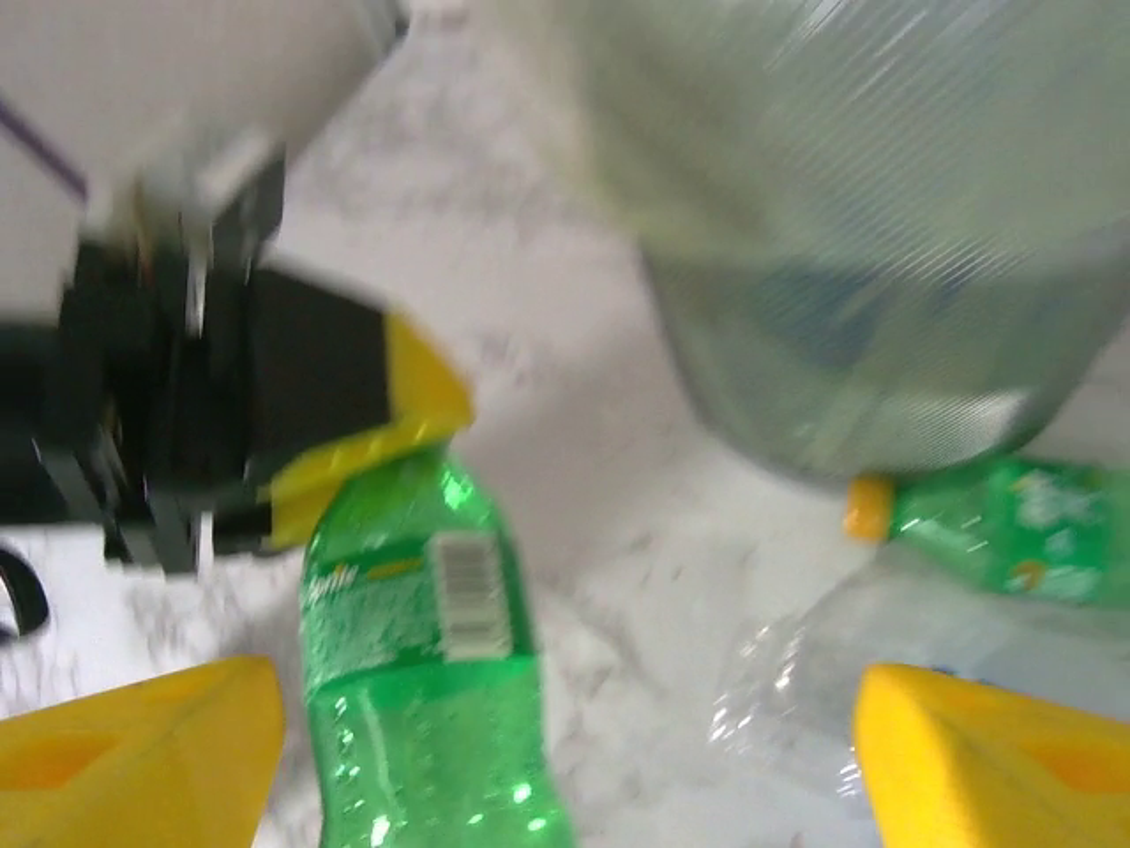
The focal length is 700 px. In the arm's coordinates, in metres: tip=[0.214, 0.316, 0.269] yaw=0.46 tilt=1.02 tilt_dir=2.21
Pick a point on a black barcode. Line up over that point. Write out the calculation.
Black barcode: pixel (468, 557)
Going straight down, the gripper lands at: (727, 814)
Error right in the image ≈ -0.041 m
Error up in the image ≈ 0.046 m
Image right, in the arm's axes = (cos(yaw), sin(yaw)) = (cos(0.46), sin(0.46)) = (0.896, 0.444)
Image up, in the arm's axes = (-sin(yaw), cos(yaw)) = (-0.444, 0.896)
Move = error right * image right + error up * image up = -0.041 * (0.896, 0.444) + 0.046 * (-0.444, 0.896) = (-0.057, 0.023) m
Goal = tip + move = (0.214, 0.316) + (-0.057, 0.023) = (0.157, 0.339) m
Length of the move = sqrt((-0.057)^2 + 0.023^2) = 0.061 m
Lined up before the move (within 0.02 m)? 0.061 >= 0.02, so no
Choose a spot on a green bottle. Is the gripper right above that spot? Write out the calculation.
Green bottle: pixel (417, 636)
Going straight down, the gripper lands at: (727, 814)
Error right in the image ≈ -0.050 m
Error up in the image ≈ 0.025 m
Image right, in the arm's axes = (cos(yaw), sin(yaw)) = (cos(0.46), sin(0.46)) = (0.896, 0.444)
Image up, in the arm's axes = (-sin(yaw), cos(yaw)) = (-0.444, 0.896)
Move = error right * image right + error up * image up = -0.050 * (0.896, 0.444) + 0.025 * (-0.444, 0.896) = (-0.056, 0.000) m
Goal = tip + move = (0.214, 0.316) + (-0.056, 0.000) = (0.158, 0.316) m
Length of the move = sqrt((-0.056)^2 + 0.000^2) = 0.056 m
Lined up (within 0.02 m)? 0.056 >= 0.02, so no
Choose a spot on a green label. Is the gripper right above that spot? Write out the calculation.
Green label: pixel (1056, 516)
Going straight down, the gripper lands at: (727, 814)
Error right in the image ≈ 0.144 m
Error up in the image ≈ 0.099 m
Image right, in the arm's axes = (cos(yaw), sin(yaw)) = (cos(0.46), sin(0.46)) = (0.896, 0.444)
Image up, in the arm's axes = (-sin(yaw), cos(yaw)) = (-0.444, 0.896)
Move = error right * image right + error up * image up = 0.144 * (0.896, 0.444) + 0.099 * (-0.444, 0.896) = (0.085, 0.153) m
Goal = tip + move = (0.214, 0.316) + (0.085, 0.153) = (0.299, 0.469) m
Length of the move = sqrt(0.085^2 + 0.153^2) = 0.175 m
Lined up (within 0.02 m)? 0.175 >= 0.02, so no
